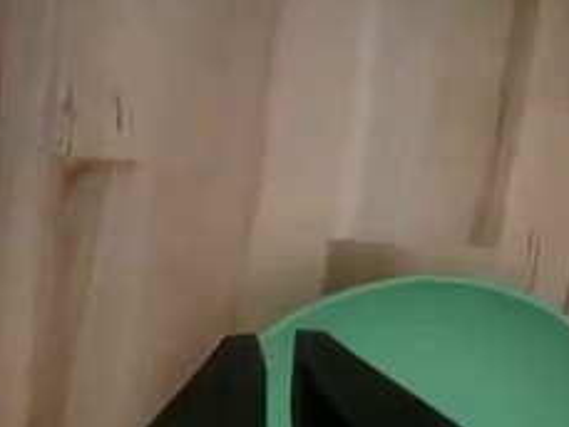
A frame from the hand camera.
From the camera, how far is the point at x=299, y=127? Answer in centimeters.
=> 37.1 centimeters
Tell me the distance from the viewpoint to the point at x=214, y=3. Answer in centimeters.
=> 35.5 centimeters
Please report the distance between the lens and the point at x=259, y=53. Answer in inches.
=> 14.3 inches
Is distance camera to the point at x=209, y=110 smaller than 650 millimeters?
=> yes
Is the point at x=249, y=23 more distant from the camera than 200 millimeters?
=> yes
